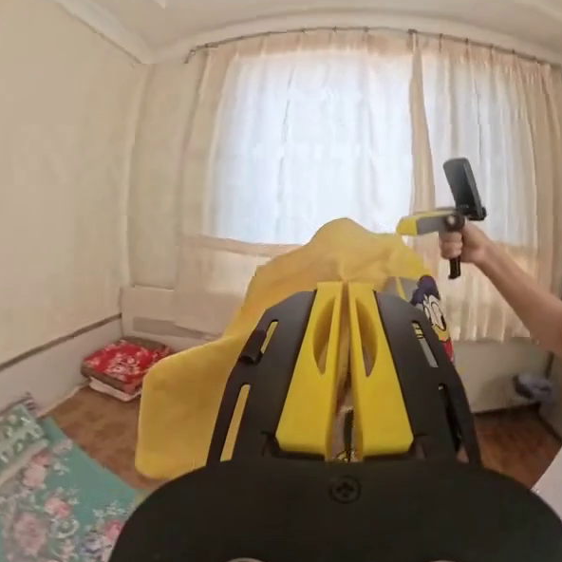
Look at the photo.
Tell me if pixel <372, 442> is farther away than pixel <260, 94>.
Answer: no
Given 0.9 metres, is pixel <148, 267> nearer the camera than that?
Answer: no
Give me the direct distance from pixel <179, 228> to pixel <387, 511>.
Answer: roughly 2.29 metres
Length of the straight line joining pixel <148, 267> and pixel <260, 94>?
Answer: roughly 1.67 metres
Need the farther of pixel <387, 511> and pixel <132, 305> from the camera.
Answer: pixel <132, 305>
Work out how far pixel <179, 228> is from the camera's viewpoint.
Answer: roughly 2.11 metres
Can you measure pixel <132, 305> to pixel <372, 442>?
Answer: roughly 2.65 metres
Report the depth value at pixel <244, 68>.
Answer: roughly 1.84 metres
